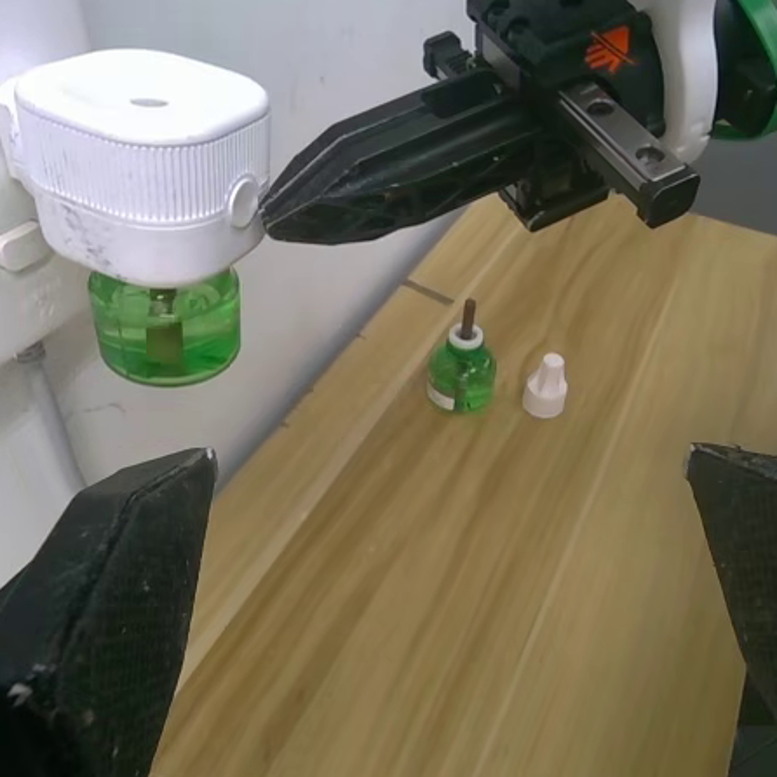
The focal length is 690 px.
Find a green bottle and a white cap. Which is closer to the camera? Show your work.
Green bottle: at (162, 337), depth: about 18.7 cm
White cap: at (546, 389), depth: about 44.8 cm
Depths: 18.7 < 44.8
Answer: green bottle
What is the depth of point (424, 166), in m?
0.17
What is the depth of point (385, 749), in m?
0.32
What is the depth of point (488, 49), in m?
0.18
